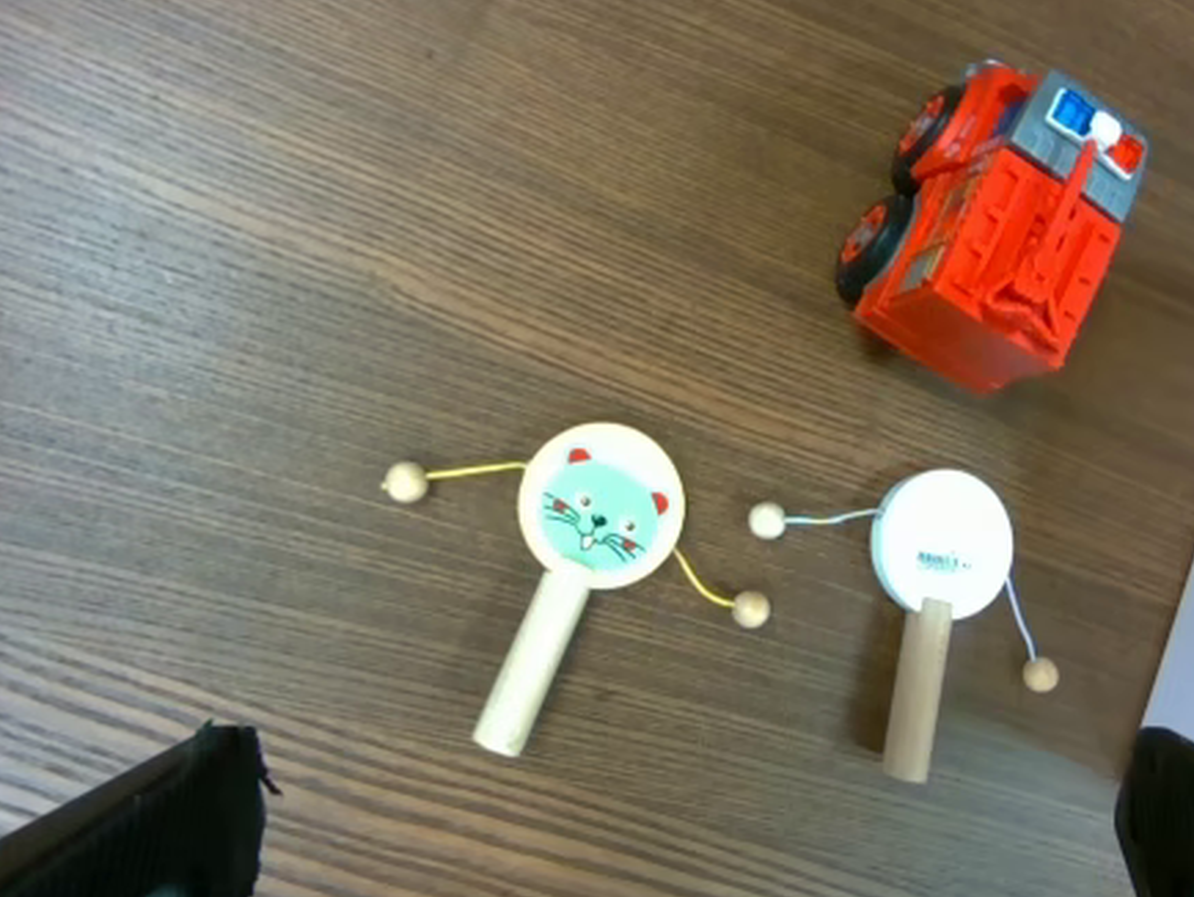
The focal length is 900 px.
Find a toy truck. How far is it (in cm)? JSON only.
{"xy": [975, 257], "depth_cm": 23.5}
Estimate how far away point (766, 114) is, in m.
0.294
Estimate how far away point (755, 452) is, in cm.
29.0
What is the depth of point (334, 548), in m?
0.259
